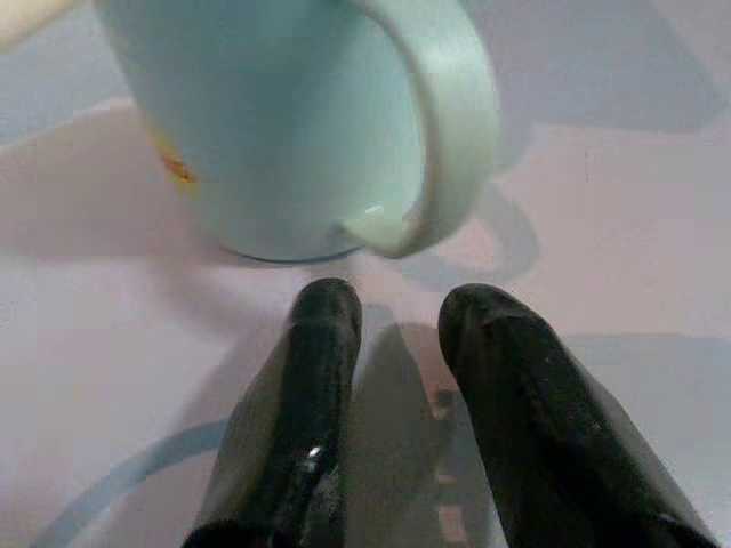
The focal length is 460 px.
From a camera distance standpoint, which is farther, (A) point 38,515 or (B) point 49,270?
(B) point 49,270

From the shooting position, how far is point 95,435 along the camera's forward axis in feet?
0.329

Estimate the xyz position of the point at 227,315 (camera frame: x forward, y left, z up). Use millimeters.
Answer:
(118, 36, -12)

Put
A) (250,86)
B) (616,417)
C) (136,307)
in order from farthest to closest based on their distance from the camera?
(136,307) → (250,86) → (616,417)

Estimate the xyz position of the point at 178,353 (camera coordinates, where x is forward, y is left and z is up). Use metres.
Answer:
(0.111, 0.046, -0.020)

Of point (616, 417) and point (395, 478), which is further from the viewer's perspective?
point (395, 478)

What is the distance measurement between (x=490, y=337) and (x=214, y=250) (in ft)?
0.280

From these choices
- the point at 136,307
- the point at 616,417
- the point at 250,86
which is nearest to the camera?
the point at 616,417

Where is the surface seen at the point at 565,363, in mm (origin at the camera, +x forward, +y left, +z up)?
(67, -29, -14)

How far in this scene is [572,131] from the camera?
0.539 feet

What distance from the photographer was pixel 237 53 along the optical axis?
8.0 centimetres

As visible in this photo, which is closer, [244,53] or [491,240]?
[244,53]

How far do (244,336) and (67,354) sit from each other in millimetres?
43

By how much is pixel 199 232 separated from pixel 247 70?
63mm

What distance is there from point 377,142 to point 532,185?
68 mm

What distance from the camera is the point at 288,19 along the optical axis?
0.247ft

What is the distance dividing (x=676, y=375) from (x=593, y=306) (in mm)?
24

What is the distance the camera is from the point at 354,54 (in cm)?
8.4

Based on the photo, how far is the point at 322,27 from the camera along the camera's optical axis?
7.8cm

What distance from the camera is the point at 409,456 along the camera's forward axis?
0.097m

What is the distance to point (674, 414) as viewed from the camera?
4.13 inches

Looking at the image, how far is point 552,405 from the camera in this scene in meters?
0.061

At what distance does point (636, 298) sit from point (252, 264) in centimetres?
10.4
